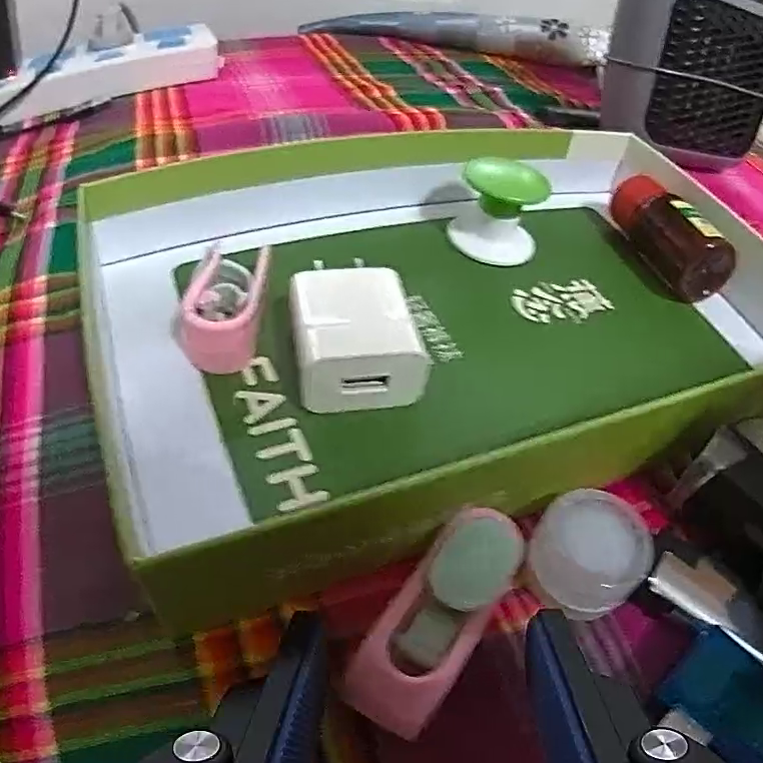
Say someone nudges the green box seen at (636, 430) straight away from the middle of the picture. Would it slide left or right? Answer in JSON.
Answer:
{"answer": "right"}
If a laser pointer's dot moved from the green-topped knob to the white charger on a screen displaying this picture, would it travel right or left? Answer in JSON.
Answer:
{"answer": "left"}
If the box drawn around the brown bottle seen at (671, 249) is expanded until it covers the white charger too, which vertical edge of the box stays where it was, the right or left one? Answer in JSON.
Answer:
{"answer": "right"}
Which way would a fan aimed from the brown bottle seen at (671, 249) at the green-topped knob push the air, right or left as seen by the camera? Answer in JSON.
Answer:
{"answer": "left"}
